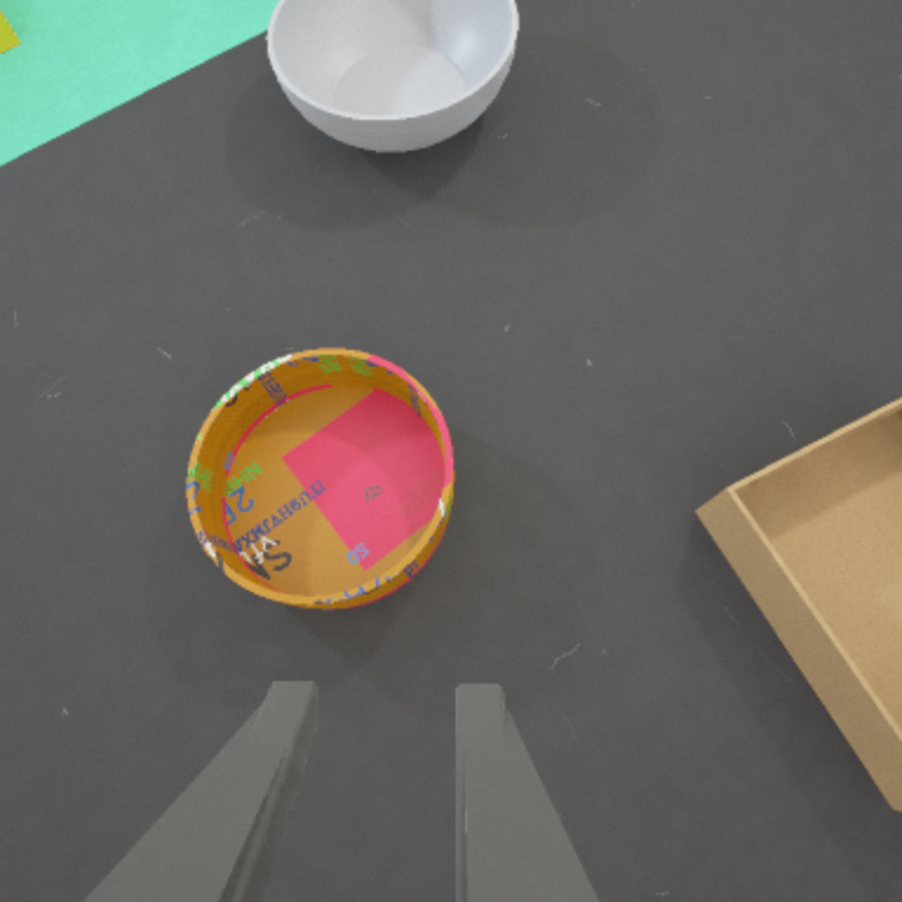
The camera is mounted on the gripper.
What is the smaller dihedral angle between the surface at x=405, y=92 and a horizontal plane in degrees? 0°
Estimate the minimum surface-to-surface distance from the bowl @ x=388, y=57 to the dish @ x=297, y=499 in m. 0.110 m
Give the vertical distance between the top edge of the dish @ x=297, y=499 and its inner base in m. 0.027 m
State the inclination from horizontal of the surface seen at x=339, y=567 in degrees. 0°
